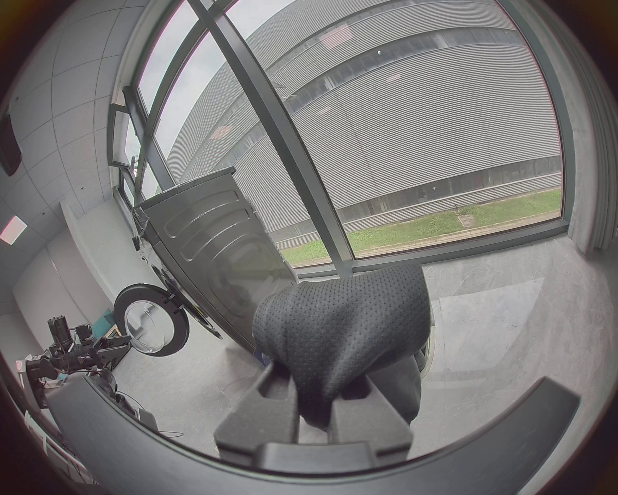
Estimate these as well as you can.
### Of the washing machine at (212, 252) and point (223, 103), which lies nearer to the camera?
the washing machine at (212, 252)

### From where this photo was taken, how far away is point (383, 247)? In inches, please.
38.5 inches

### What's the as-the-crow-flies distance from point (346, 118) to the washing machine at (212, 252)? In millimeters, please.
807 millimeters

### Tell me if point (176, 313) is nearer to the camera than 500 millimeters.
no

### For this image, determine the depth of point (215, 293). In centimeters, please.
48.2 centimeters

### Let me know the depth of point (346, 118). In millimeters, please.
653 millimeters

